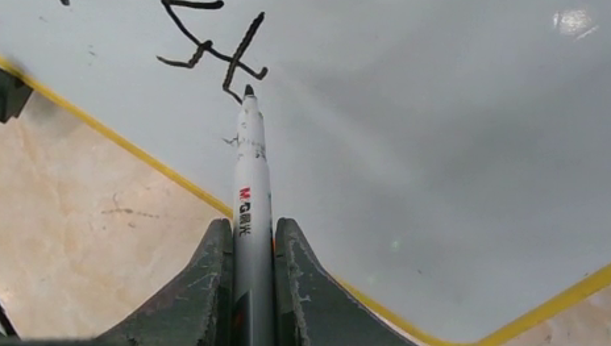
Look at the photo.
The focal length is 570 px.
**Report the point-to-point distance between point 111,63 and point 511,166. Measure in mm.**
163

**Report the point-to-point distance between point 454,184 and point 248,30. Measure in mm.**
86

**Report the point-to-point distance between point 406,220 and point 102,66. Measure in mm.**
143

**Point 65,24 and point 454,184: which of them is farther from the lens?**
point 65,24

**I'd like the distance from the camera to point 111,63. Measure in mm.**
235

**Is point 406,220 farther from the camera than point 511,166, or is it the other way around?**
point 406,220

**Which is nearer to us in this shot, point 102,66 or point 248,30?**
point 248,30

